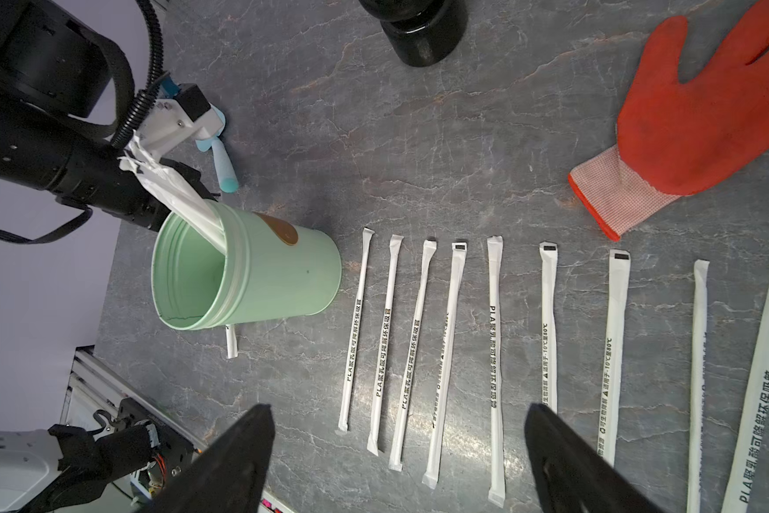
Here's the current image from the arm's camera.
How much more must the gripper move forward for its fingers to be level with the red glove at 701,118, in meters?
about 0.192 meters

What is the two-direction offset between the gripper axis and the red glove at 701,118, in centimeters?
right by 23.9 centimeters and up by 7.4 centimeters

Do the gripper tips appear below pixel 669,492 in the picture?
no

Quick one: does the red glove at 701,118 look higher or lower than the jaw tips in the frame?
higher

